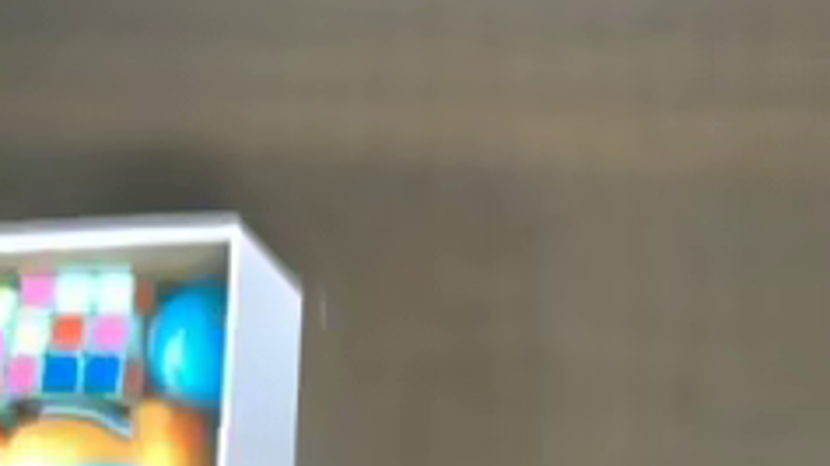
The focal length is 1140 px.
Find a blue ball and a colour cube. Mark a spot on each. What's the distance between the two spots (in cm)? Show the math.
Blue ball: pixel (190, 317), depth ≈ 50.6 cm
Colour cube: pixel (33, 338), depth ≈ 51.5 cm
Difference across the image ≈ 7.5 cm
Depth difference = 51.5 − 50.6 = 0.9 cm
Total distance = √(difference across the image² + depth difference²) = √(7.5² + 0.9²) = 7.6 cm
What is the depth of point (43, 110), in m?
0.635
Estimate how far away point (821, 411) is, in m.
0.513
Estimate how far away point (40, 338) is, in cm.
51.5
